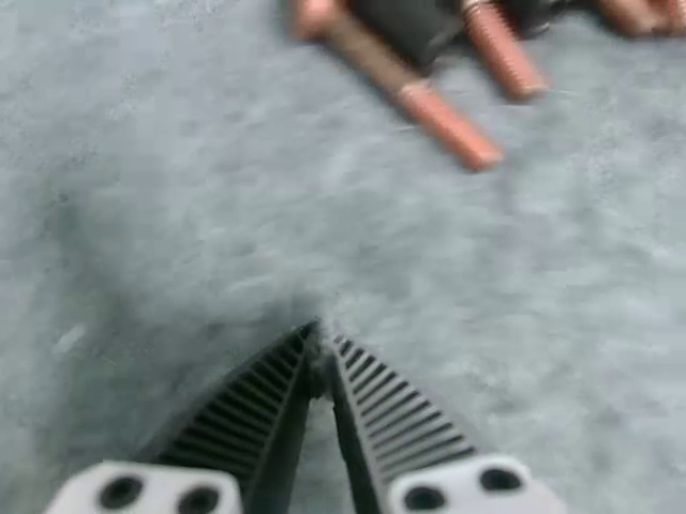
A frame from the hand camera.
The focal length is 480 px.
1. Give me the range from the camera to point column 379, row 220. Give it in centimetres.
Around 12.9 cm.
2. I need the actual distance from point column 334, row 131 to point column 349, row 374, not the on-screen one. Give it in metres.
Around 0.067 m.
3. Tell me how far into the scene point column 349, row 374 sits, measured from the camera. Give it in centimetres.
Around 10.4 cm.
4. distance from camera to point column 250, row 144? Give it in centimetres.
Around 13.6 cm.
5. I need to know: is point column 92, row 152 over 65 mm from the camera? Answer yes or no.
Yes.
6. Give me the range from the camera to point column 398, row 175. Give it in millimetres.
Around 129 mm.
